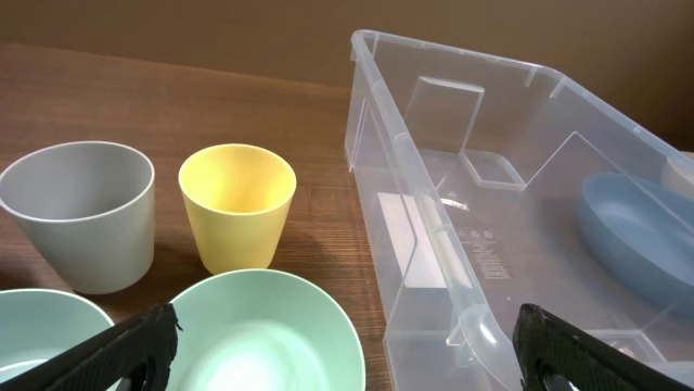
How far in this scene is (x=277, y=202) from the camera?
0.894 ft

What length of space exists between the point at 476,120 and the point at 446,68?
8.8 cm

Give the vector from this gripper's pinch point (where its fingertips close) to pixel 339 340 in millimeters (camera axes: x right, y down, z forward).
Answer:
(-4, 56, 125)

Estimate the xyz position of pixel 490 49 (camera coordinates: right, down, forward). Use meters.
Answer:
(0.243, -0.250, 0.596)

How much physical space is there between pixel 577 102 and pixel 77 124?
0.562 m

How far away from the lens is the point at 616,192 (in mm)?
355

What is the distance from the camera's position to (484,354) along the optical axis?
12.3 cm

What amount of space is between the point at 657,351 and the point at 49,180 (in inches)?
19.22

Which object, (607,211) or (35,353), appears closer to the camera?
(35,353)

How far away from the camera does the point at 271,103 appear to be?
1.661ft

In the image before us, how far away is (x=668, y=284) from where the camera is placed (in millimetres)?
306

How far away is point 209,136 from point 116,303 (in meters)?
0.226

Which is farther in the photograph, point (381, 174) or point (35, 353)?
point (381, 174)

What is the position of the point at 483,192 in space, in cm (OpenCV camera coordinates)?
(16.8, -0.5, 43.8)

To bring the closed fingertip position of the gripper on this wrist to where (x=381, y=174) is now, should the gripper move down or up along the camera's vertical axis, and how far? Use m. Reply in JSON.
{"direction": "up", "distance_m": 0.052}

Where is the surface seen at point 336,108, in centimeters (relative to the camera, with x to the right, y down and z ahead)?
(-1.8, -13.5, 53.9)

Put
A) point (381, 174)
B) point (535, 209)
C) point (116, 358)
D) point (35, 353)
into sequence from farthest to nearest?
1. point (535, 209)
2. point (381, 174)
3. point (35, 353)
4. point (116, 358)

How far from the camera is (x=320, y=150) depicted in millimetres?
439

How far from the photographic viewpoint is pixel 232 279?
0.224 meters

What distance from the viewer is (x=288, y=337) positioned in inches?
9.57

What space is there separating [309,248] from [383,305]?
8.2 centimetres

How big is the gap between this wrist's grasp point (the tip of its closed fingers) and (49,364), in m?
0.062

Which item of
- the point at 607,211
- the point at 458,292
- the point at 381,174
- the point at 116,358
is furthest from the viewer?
the point at 607,211

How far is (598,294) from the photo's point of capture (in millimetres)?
343

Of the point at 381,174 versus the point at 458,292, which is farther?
the point at 381,174

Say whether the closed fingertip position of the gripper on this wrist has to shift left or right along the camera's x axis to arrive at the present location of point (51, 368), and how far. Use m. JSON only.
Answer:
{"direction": "left", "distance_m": 0.051}

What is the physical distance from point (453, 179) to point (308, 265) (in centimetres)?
23.8
